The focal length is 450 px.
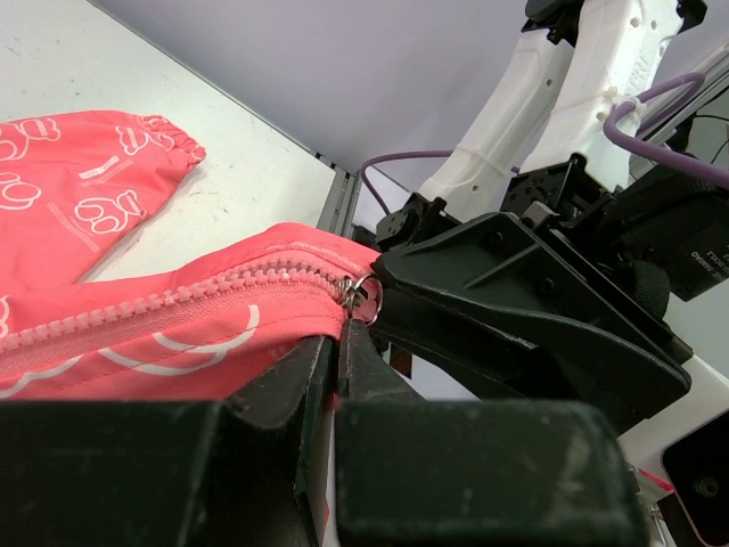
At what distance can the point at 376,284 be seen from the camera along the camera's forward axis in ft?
0.53

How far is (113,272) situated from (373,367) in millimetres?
345

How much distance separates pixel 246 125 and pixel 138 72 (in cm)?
14.8

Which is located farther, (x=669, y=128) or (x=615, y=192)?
(x=669, y=128)

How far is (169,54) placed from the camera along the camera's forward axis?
2.093ft

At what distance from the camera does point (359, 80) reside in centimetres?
69.3

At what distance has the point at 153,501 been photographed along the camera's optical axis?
0.100 feet

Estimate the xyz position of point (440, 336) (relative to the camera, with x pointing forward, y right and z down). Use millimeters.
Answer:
(182, 34, 24)

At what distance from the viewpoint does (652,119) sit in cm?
65.1

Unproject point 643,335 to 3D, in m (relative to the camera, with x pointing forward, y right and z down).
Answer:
(0.168, 0.109, 0.022)

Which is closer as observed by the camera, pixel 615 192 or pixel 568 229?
pixel 568 229

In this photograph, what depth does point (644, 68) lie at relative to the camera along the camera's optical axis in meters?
0.34

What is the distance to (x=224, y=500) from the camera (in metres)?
0.04

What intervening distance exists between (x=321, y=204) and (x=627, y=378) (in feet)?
1.67

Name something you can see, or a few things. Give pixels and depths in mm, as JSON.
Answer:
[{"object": "zipper", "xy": [171, 305], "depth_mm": 128}]

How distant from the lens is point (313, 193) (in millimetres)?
639

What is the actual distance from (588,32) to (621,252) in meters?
0.22

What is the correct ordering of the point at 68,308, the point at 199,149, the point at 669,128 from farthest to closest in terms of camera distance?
the point at 669,128 > the point at 199,149 > the point at 68,308
